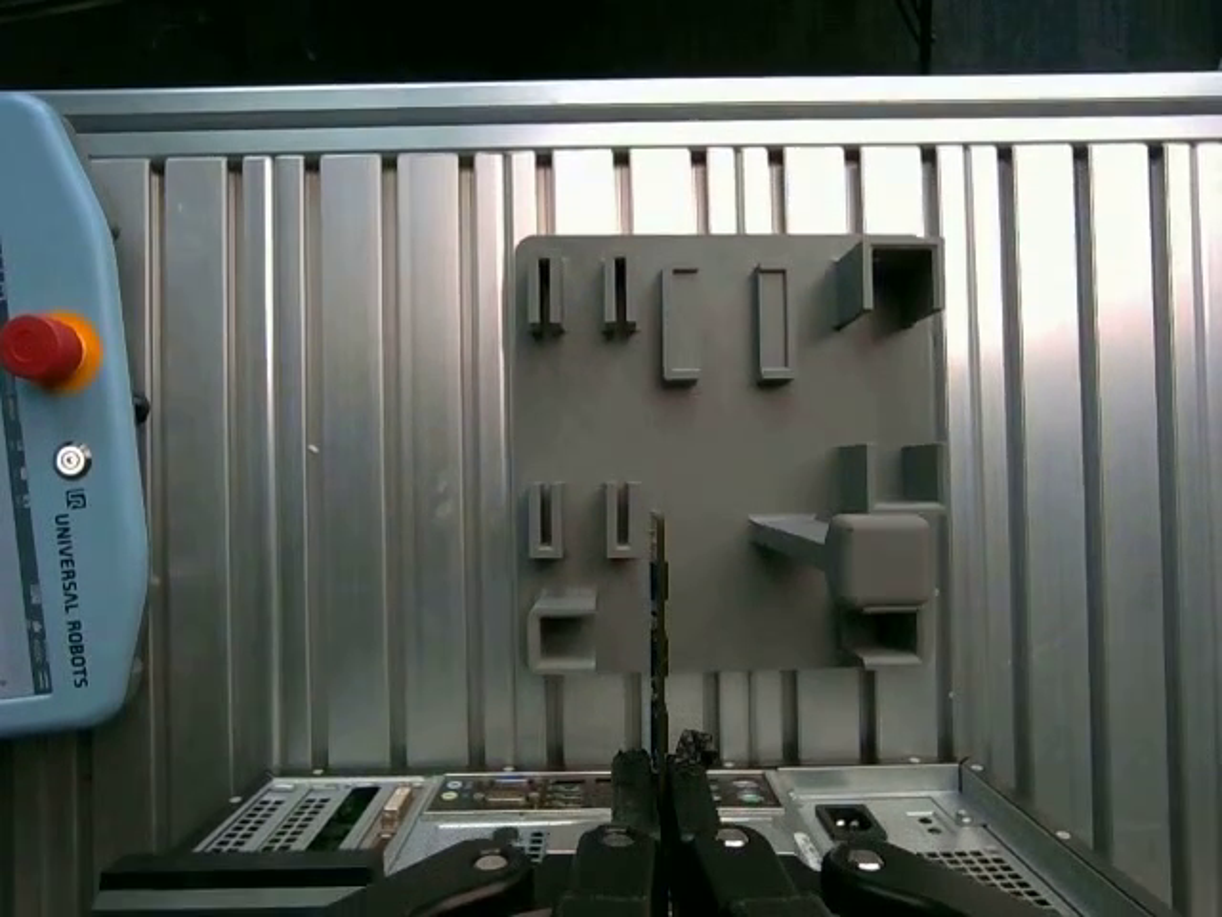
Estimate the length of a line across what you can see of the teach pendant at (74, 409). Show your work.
True size: about 26.8 cm
Edges: (74, 146), (74, 728)
Size in the image = 728 - 146 = 582 px
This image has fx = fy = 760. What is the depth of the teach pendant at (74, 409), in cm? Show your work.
Distance from the camera = focal length * true size / size in the image = 760 * 26.8 / 582 = 35.0 cm
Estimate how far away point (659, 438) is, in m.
0.377
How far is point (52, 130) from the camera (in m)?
0.343
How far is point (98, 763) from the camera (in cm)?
37.7
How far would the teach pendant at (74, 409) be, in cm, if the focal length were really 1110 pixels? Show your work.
Distance from the camera = focal length * true size / size in the image = 1110 * 26.8 / 582 = 51.1 cm
